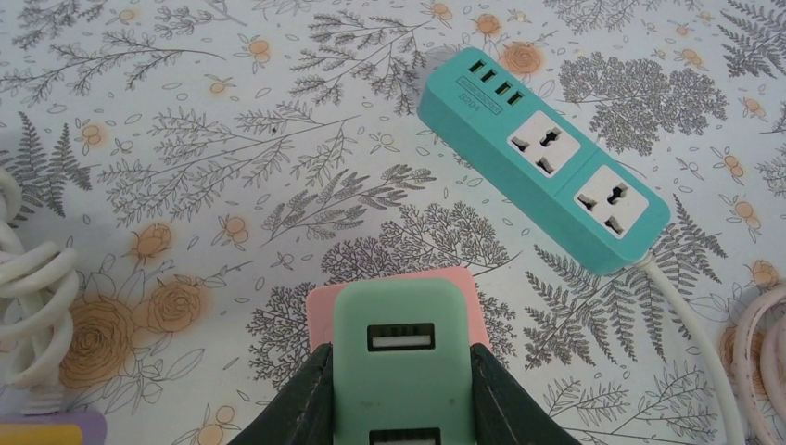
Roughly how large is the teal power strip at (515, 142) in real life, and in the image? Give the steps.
True span ≈ 15.8 cm
Endpoints: (432, 73), (645, 251)
Span in pixels = √((645 − 432)² + (251 − 73)²) = 278 px
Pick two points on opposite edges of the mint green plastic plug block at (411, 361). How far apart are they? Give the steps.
True span ≈ 2.6 cm
Endpoints: (333, 363), (470, 361)
Span in pixels = √((470 − 333)² + (363 − 361)²) = 137 px
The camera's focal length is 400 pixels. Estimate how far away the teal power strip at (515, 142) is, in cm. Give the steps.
Distance = focal length × true span / span in pixels = 400 × 15.8 / 278 = 22.7 cm
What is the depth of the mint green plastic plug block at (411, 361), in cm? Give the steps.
Distance = focal length × true span / span in pixels = 400 × 2.6 / 137 = 7.6 cm
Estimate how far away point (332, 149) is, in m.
0.252
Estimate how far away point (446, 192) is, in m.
0.250
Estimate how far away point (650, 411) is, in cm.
21.5
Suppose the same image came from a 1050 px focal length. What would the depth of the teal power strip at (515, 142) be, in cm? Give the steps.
Distance = focal length × true span / span in pixels = 1050 × 15.8 / 278 = 59.7 cm
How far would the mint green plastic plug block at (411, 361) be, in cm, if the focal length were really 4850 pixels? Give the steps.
Distance = focal length × true span / span in pixels = 4850 × 2.6 / 137 = 92.0 cm
